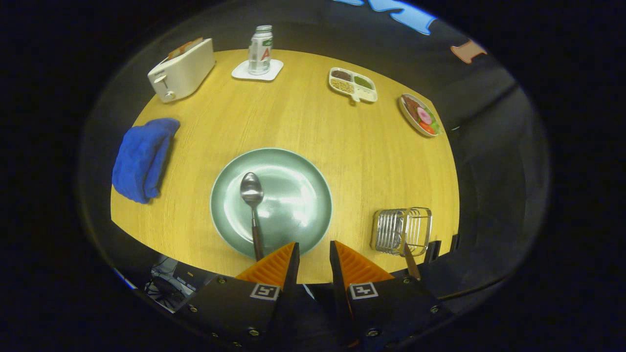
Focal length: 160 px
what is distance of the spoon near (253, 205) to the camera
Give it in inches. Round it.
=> About 10 in.
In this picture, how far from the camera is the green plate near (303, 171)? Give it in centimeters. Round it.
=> Its depth is about 28 cm.
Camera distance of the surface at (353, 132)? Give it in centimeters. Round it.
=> It's roughly 37 cm from the lens.
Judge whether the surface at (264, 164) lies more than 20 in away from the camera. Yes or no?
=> No
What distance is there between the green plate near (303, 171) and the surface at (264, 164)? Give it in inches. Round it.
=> Estimated: 3 in.
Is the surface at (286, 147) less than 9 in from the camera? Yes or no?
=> No
